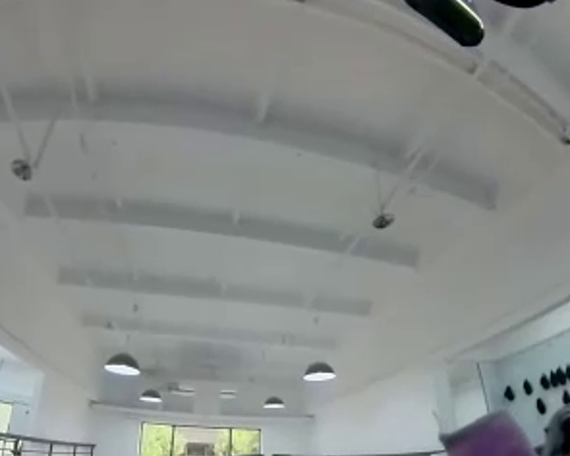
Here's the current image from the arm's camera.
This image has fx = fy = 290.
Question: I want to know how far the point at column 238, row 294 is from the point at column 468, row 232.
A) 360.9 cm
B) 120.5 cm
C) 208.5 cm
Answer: A

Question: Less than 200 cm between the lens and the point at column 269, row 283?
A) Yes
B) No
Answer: B

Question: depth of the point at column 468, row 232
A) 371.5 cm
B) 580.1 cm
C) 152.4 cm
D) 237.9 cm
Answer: A

